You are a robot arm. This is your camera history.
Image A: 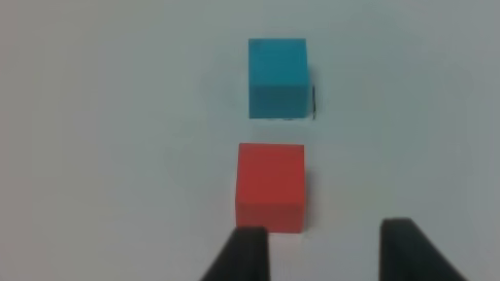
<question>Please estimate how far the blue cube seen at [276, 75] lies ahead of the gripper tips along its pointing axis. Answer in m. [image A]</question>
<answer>About 0.291 m.</answer>
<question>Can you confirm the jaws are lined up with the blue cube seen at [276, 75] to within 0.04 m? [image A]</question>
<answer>No.</answer>
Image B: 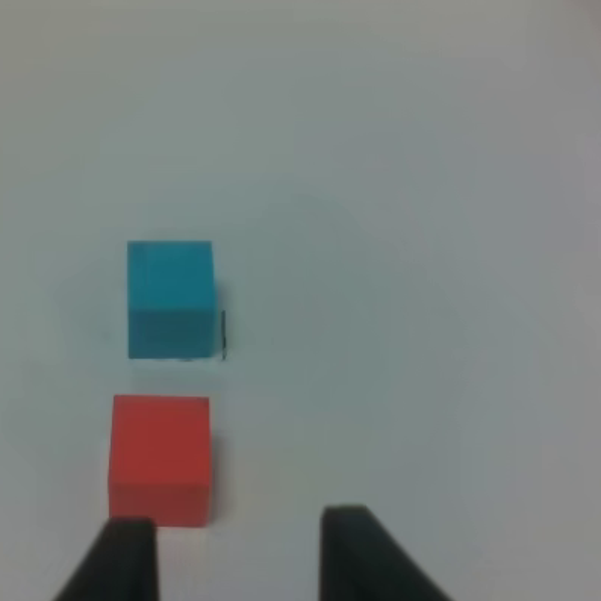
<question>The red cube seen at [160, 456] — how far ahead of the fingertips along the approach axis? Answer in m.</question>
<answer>About 0.220 m.</answer>
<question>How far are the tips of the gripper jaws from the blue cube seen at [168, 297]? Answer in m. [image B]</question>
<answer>About 0.300 m.</answer>
